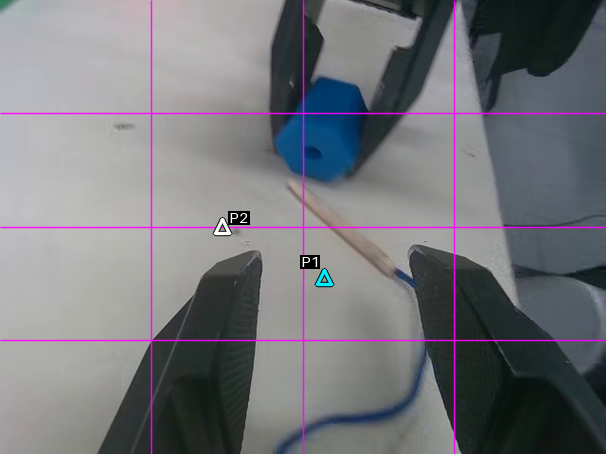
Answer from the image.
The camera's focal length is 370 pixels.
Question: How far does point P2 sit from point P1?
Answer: 43 mm

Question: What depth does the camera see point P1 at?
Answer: 134 mm

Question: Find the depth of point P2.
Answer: 141 mm

